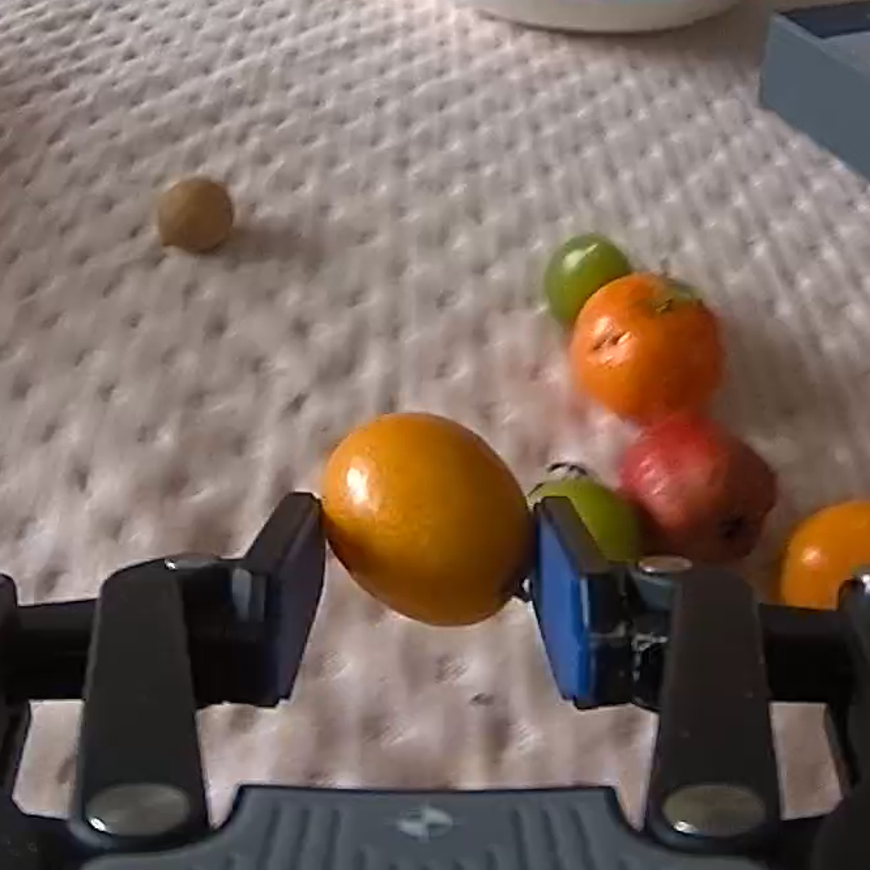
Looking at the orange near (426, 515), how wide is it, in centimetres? 3.4cm or so.
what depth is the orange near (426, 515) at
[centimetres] The camera is 13.7cm from the orange near (426, 515).
